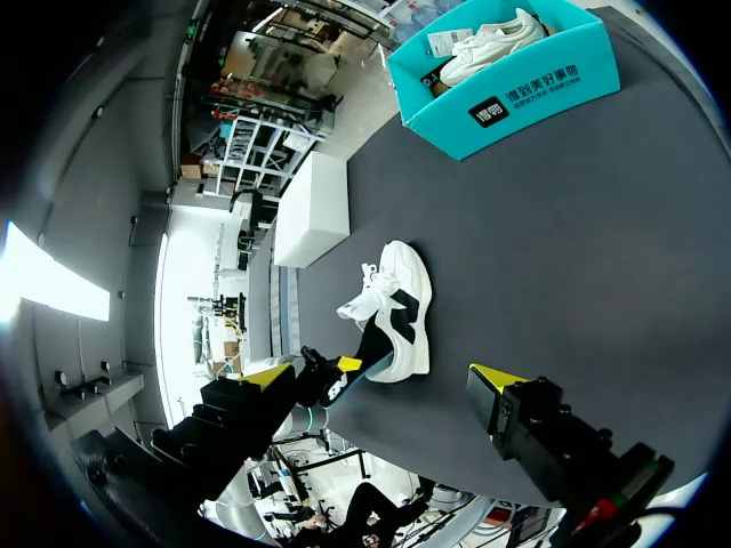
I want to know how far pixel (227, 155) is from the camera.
It's 2926 mm away.
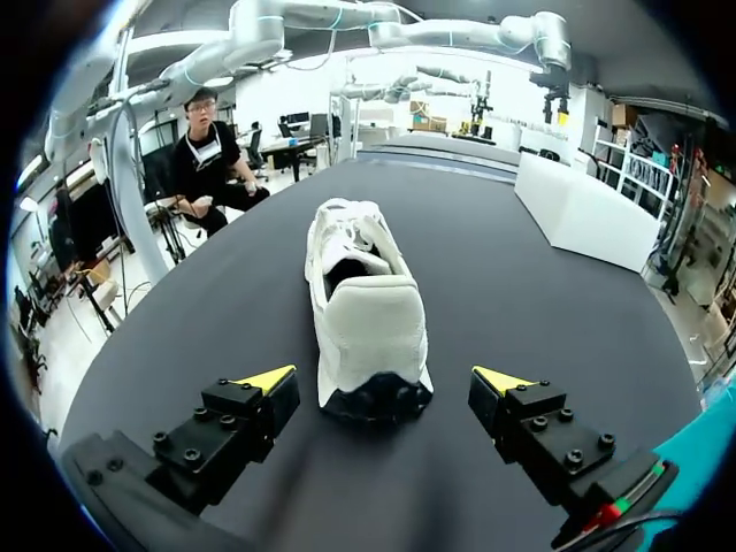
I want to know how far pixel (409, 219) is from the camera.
It's 446 mm away.
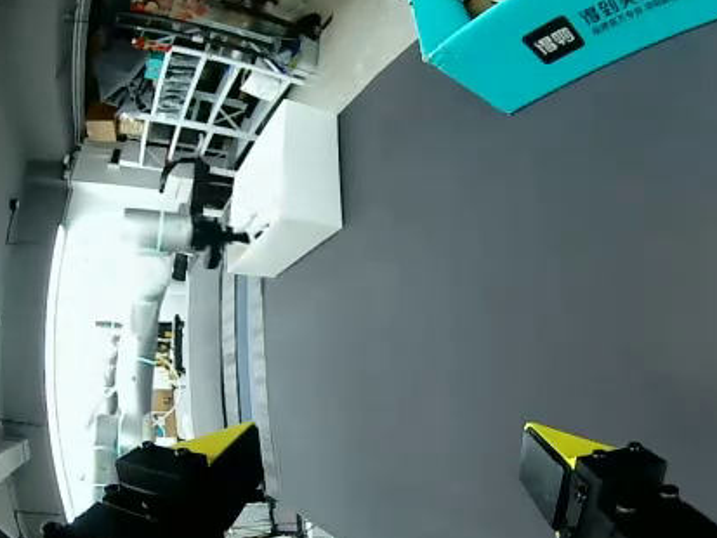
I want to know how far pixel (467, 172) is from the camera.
It's 484 mm away.
